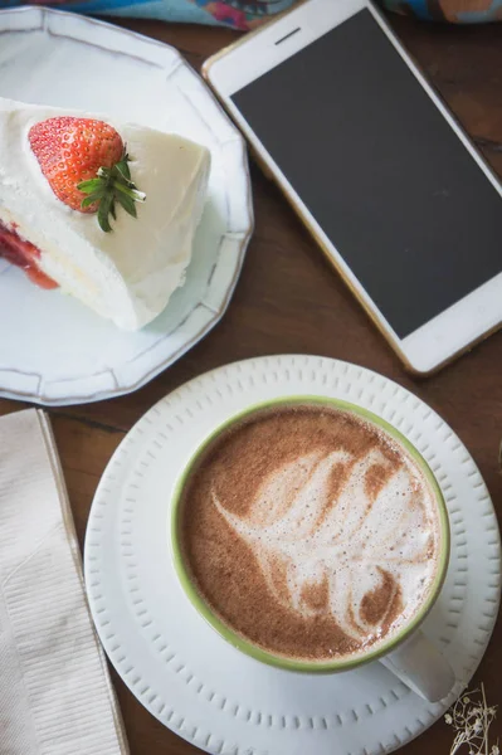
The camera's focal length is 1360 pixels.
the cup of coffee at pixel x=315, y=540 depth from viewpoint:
45.7 cm.
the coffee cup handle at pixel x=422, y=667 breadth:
1.6 cm.
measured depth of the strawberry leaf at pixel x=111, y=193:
47.5 cm.
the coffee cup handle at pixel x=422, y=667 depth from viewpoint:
44.6 cm.
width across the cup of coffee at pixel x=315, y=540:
9.0 cm.
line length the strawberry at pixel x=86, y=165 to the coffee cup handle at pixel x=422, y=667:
20.4 cm.
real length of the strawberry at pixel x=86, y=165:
4.6 cm.
